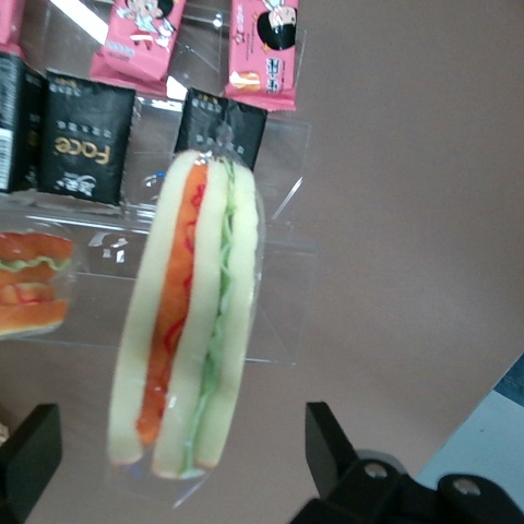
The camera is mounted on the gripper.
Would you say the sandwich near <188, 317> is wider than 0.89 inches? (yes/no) yes
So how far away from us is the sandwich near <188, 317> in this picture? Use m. about 0.179 metres
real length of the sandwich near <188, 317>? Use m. about 0.151 metres
